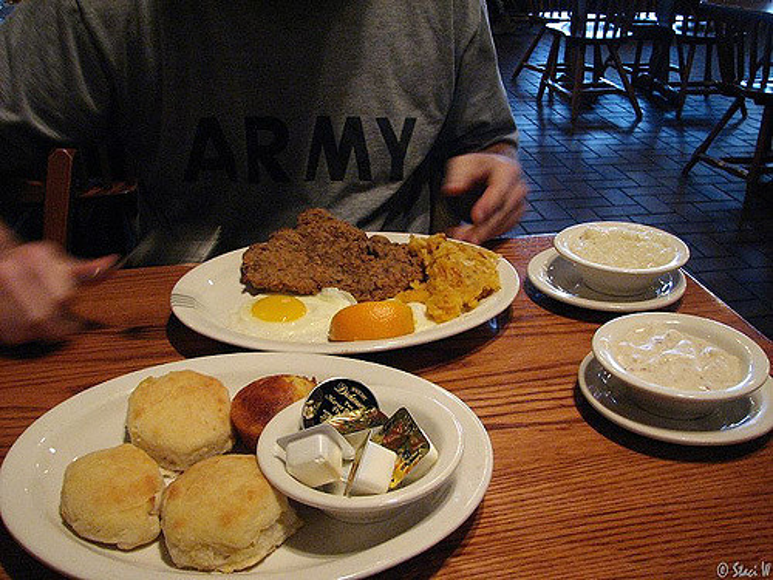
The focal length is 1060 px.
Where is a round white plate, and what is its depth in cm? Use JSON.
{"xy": [226, 297], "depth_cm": 90.1}
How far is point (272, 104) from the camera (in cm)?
103.9
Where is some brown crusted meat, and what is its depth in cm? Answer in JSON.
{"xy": [330, 260], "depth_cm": 92.4}
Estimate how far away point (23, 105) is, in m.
0.981
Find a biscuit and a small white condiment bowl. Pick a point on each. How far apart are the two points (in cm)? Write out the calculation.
Biscuit: pixel (224, 515), depth ≈ 62.4 cm
Small white condiment bowl: pixel (370, 503), depth ≈ 61.1 cm
Offset in the image plane ≈ 8.6 cm
Depth offset = 62.4 - 61.1 = 1.3 cm
Straight-line distance = sqrt(offset in the image plane^2 + depth offset^2) = sqrt(8.6^2 + 1.3^2) = 8.7 cm
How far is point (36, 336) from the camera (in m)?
0.817
